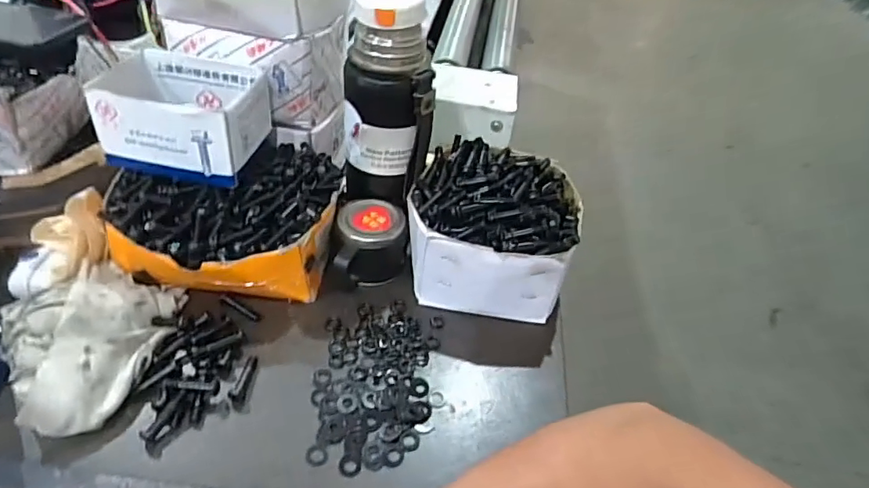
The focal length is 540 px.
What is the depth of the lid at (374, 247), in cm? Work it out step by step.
Endpoints: (369, 199), (369, 285)
True span ~ 8.0 cm
Span in the image = 285 - 199 = 86 px
Depth = focal length * true span / span in the image = 540 * 8.0 / 86 = 50.2 cm
